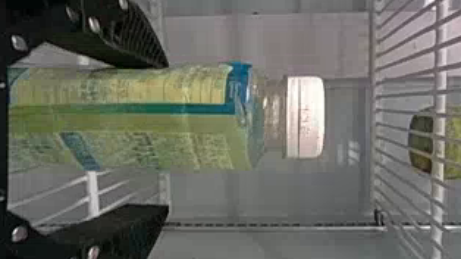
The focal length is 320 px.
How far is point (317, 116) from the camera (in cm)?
14.7
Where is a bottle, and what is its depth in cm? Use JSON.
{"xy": [191, 118], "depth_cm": 13.6}
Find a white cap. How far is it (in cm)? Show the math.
Location: (306, 87)
Edge pixels: (305, 77), (305, 158)
Span in the image = 158 − 77 = 81 px
Actual span ≈ 3.9 cm
Distance = focal length × actual span / span in the image = 320 × 3.9 / 81 = 15.4 cm
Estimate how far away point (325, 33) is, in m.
0.41
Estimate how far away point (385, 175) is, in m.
0.43
